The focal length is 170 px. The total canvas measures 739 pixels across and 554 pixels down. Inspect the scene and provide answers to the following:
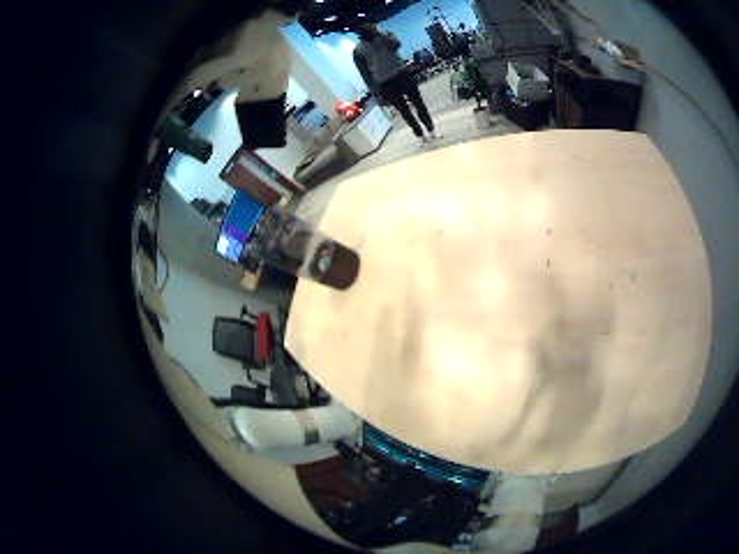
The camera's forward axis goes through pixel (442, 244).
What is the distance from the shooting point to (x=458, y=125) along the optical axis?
1.891m

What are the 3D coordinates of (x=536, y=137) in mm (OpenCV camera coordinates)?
(252, -288, 385)

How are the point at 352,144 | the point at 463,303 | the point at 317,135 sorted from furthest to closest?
the point at 317,135 > the point at 352,144 > the point at 463,303

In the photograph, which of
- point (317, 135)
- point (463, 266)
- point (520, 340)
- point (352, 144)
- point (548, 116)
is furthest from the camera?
point (317, 135)

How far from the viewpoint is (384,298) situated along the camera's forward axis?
356 mm

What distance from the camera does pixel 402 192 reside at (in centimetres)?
49.1

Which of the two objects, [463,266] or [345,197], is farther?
[345,197]

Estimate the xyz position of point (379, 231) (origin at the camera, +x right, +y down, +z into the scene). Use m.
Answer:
(-0.174, -0.033, 0.455)

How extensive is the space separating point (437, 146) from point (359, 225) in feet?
5.589

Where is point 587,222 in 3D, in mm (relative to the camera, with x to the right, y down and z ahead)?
(261, -38, 255)

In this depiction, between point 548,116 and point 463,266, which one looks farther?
point 548,116

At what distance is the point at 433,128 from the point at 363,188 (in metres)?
1.741

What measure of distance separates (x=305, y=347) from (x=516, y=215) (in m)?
0.687

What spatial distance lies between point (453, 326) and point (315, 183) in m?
4.175

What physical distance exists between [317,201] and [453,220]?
330.5cm

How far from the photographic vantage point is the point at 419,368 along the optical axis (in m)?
0.265

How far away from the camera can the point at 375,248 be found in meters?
0.436

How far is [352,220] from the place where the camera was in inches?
21.39

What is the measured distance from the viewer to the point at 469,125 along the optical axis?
5.911ft

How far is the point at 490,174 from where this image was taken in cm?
38.9

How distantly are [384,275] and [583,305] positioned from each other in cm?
39.1

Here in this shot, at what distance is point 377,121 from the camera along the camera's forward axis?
7.784 feet

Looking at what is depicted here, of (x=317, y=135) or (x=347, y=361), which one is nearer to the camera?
(x=347, y=361)
